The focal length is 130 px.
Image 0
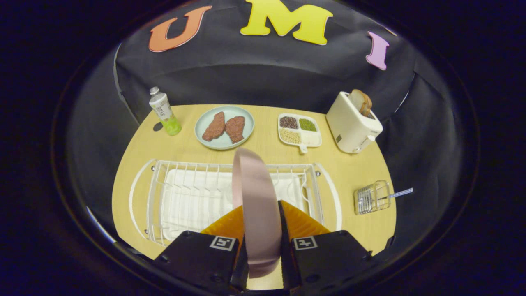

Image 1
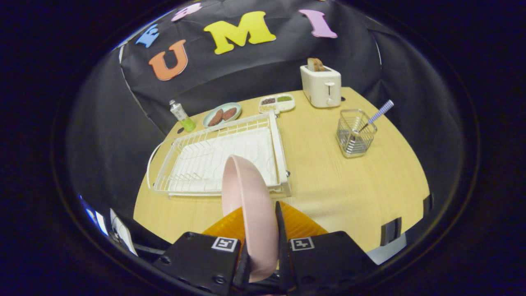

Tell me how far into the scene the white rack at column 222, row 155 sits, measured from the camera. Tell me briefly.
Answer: 42.7cm or so.
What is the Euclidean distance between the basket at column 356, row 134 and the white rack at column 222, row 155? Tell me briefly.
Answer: Around 39.8cm, point to point.
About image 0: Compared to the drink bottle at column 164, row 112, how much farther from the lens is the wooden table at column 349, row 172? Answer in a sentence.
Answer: It's 10.5cm deeper.
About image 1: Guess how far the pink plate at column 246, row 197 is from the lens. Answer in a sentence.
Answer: I'd estimate 9.7cm.
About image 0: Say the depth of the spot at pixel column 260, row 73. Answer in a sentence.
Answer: The depth is 47.4cm.
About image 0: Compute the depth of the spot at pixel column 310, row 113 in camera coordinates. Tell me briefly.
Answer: Depth: 59.4cm.
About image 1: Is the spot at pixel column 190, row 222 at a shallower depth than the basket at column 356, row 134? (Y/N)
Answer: N
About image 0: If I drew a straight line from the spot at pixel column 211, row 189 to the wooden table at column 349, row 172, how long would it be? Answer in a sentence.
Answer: I get 47.1cm.
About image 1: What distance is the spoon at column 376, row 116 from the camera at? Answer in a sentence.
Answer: Its depth is about 21.3cm.
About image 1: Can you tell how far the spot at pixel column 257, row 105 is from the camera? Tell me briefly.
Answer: Close to 62.6cm.
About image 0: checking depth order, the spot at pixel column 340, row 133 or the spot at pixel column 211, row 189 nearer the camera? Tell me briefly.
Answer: Closer: the spot at pixel column 211, row 189
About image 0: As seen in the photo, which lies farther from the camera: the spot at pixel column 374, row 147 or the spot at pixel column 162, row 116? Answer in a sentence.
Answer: The more distant is the spot at pixel column 374, row 147.
